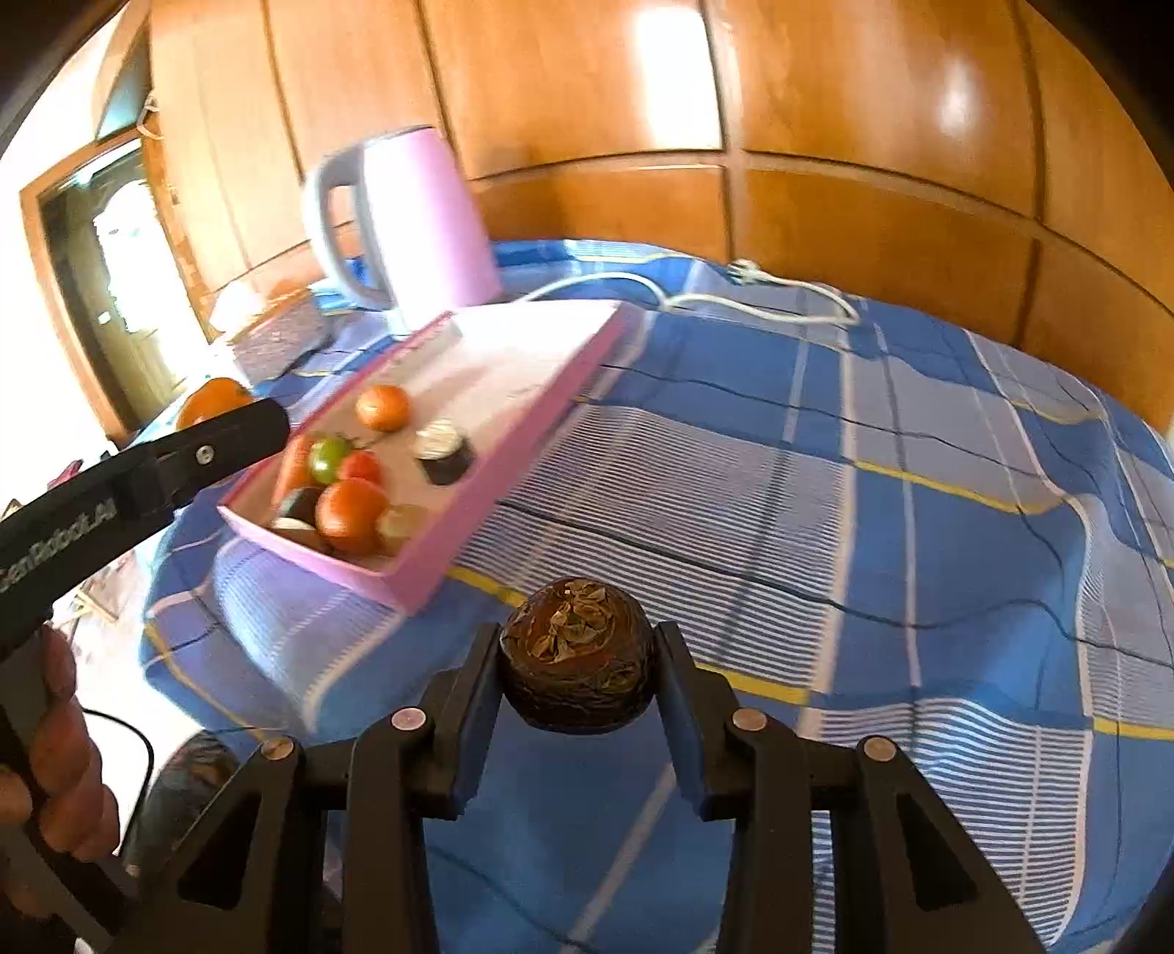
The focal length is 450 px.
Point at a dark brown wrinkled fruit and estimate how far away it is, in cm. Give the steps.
Location: (577, 660)
Edges: (500, 655), (654, 655)
Apparent size = 654 - 500 = 154 px
Physical size ≈ 3.7 cm
Distance from the camera = focal length × physical size / apparent size = 450 × 3.7 / 154 = 10.8 cm
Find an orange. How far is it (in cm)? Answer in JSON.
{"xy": [352, 505], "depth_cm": 20.1}
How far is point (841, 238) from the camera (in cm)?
37.6
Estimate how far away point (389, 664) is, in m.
0.170
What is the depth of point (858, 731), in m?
0.124
